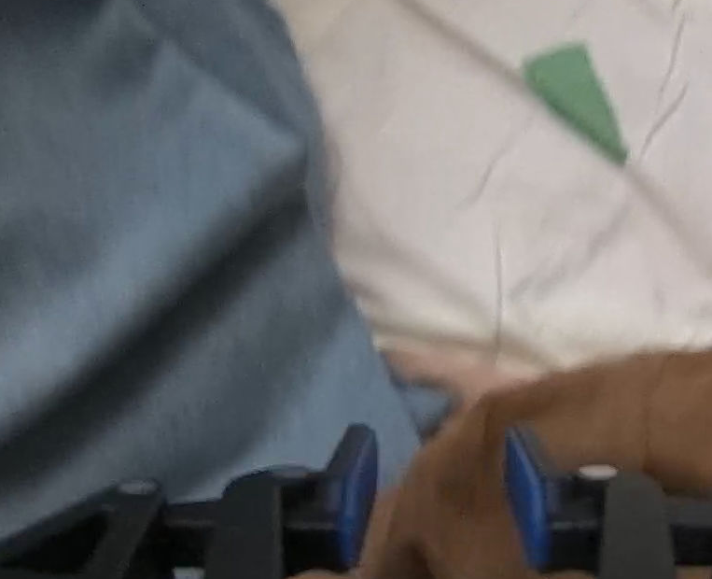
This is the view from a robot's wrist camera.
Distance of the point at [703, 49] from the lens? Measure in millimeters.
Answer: 324
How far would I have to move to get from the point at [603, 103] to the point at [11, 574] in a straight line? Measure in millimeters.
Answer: 307
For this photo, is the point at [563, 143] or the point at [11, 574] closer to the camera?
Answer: point at [11, 574]
